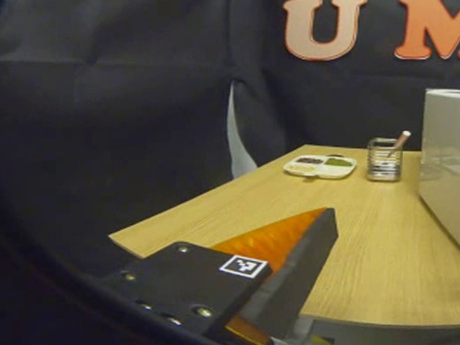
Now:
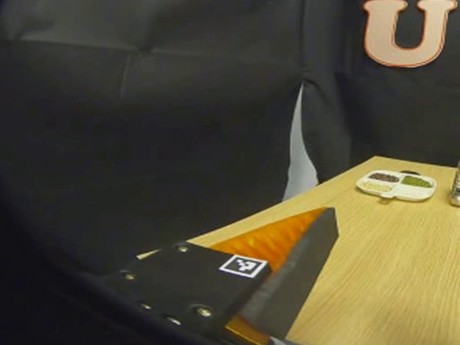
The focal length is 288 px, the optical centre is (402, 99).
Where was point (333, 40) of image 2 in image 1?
[258, 39]
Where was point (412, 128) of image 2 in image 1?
[334, 116]
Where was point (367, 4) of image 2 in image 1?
[286, 4]
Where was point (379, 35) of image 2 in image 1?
[297, 32]
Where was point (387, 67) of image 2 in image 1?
[307, 61]
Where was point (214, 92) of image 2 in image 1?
[154, 96]
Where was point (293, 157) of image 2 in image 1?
[232, 151]
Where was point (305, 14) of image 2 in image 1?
[231, 16]
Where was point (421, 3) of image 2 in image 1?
out of view
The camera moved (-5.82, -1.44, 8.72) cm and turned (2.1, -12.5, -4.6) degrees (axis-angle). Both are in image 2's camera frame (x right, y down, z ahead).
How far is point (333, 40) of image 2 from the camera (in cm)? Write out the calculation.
Same point in image 1: (258, 39)
Lens distortion: too large to triangulate
Depth by eye ≈ 108.0 cm
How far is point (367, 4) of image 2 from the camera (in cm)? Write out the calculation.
Same point in image 1: (286, 4)
Lens distortion: too large to triangulate
Depth by eye ≈ 98.4 cm
